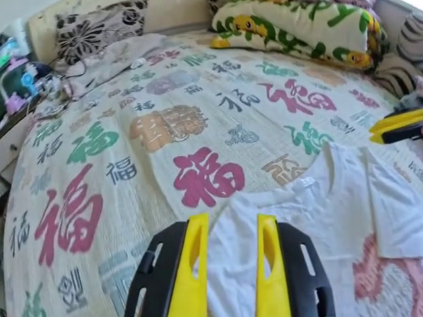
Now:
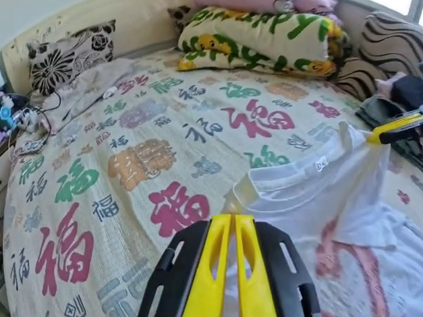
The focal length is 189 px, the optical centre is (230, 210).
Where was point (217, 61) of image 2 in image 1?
[253, 41]
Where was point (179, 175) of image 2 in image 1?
[210, 141]
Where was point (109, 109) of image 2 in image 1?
[136, 78]
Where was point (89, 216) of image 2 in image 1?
[101, 178]
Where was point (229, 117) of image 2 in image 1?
[266, 91]
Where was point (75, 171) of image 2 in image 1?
[93, 133]
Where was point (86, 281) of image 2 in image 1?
[88, 252]
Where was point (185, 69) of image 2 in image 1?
[218, 47]
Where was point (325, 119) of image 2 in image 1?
[366, 107]
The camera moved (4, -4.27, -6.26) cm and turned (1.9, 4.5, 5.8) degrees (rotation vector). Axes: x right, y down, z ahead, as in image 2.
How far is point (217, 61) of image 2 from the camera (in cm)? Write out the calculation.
Match in image 1: (253, 41)
Lens distortion: too large to triangulate
Depth ≈ 82.0 cm
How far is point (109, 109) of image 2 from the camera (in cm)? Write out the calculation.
Match in image 1: (136, 78)
Lens distortion: too large to triangulate
Depth ≈ 66.6 cm
